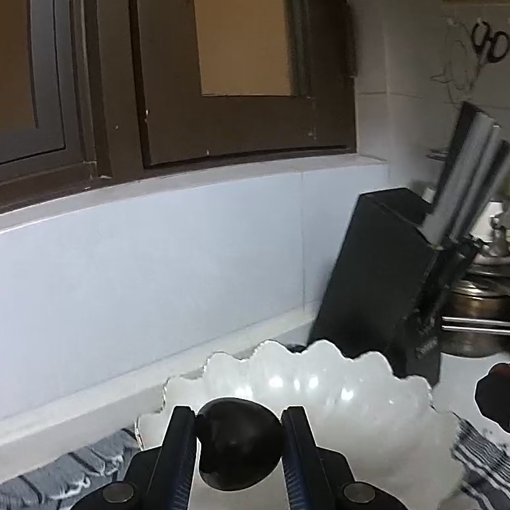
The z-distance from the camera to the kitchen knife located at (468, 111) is 24.9 cm.
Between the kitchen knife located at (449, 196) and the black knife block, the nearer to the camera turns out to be the kitchen knife.
